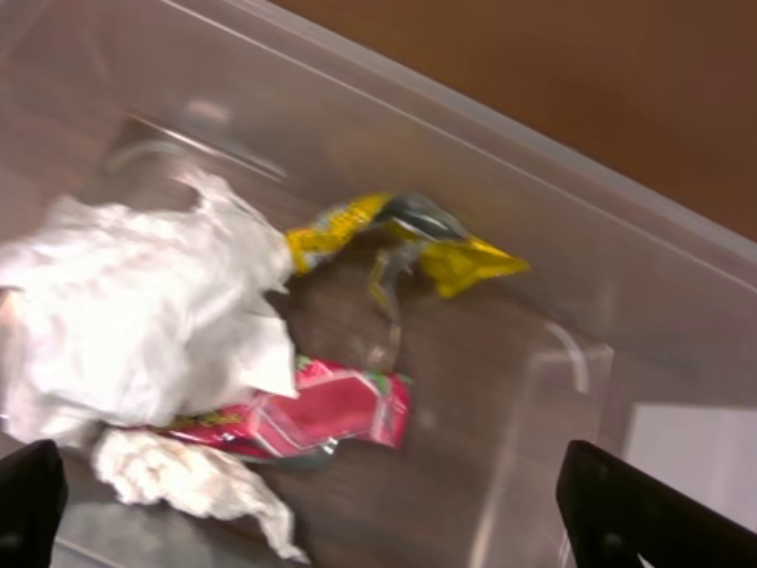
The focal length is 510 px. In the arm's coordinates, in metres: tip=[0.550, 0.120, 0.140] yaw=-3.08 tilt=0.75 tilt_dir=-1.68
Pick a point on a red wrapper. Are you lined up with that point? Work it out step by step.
Red wrapper: pixel (352, 403)
Spot straight below the gripper: (263, 448)
Offset right in the image ≈ 0.038 m
Offset up in the image ≈ 0.020 m
Image right, in the arm's axes = (cos(yaw), sin(yaw)) = (cos(-3.08), sin(-3.08)) = (-0.998, -0.062)
Image up, in the arm's axes = (-sin(yaw), cos(yaw)) = (0.062, -0.998)
Move = offset right · image right + offset up · image up = 0.038 · (-0.998, -0.062) + 0.020 · (0.062, -0.998) = (-0.037, -0.022) m
Target = tip + move = (0.550, 0.120) + (-0.037, -0.022) = (0.513, 0.098) m
Length of the move = √((-0.037)² + (-0.022)²) = 0.043 m
Lined up (within 0.02 m)? 0.043 ≥ 0.02, so no
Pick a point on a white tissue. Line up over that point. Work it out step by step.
White tissue: pixel (155, 467)
Spot straight below the gripper: (263, 448)
Offset right in the image ≈ -0.043 m
Offset up in the image ≈ -0.007 m
Image right, in the arm's axes = (cos(yaw), sin(yaw)) = (cos(-3.08), sin(-3.08)) = (-0.998, -0.062)
Image up, in the arm's axes = (-sin(yaw), cos(yaw)) = (0.062, -0.998)
Move = offset right · image right + offset up · image up = -0.043 · (-0.998, -0.062) + (-0.007) · (0.062, -0.998) = (0.042, 0.010) m
Target = tip + move = (0.550, 0.120) + (0.042, 0.010) = (0.592, 0.130) m
Length of the move = √(0.042² + 0.010²) = 0.043 m
Lined up to begin with (within 0.02 m)? 0.043 ≥ 0.02, so no
